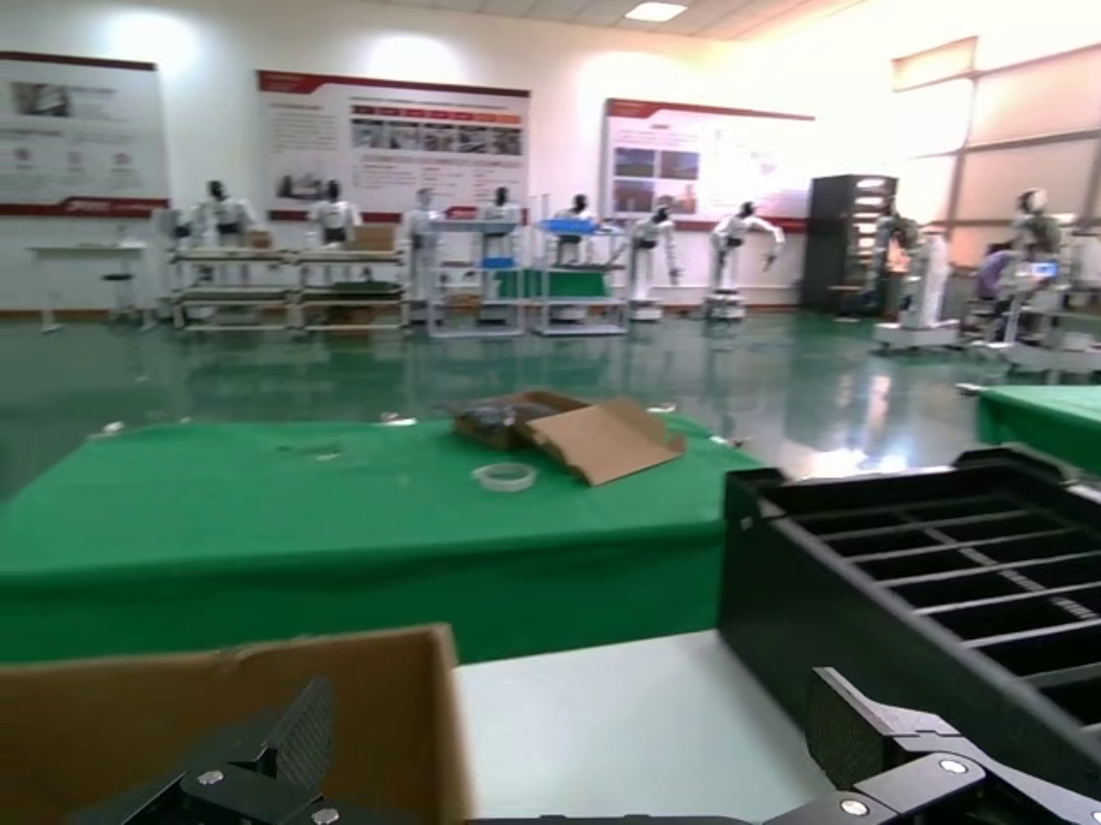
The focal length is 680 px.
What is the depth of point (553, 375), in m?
5.072
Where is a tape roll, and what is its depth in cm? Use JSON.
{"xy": [503, 476], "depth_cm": 106.8}
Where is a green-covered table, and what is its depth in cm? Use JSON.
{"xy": [346, 518], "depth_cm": 91.0}
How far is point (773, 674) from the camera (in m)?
0.546
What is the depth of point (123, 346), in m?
5.668
